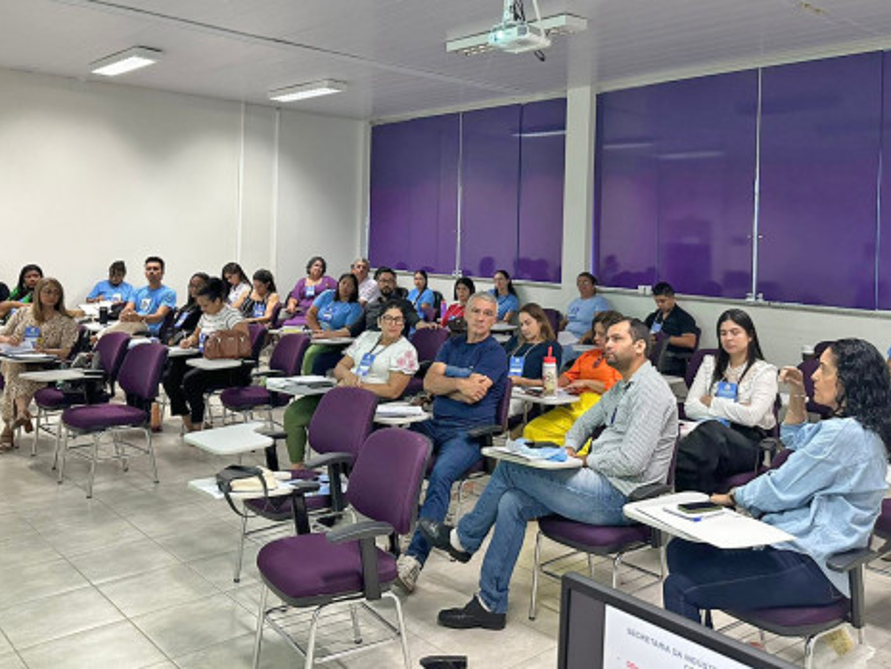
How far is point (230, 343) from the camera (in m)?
6.516
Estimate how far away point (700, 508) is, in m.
2.926
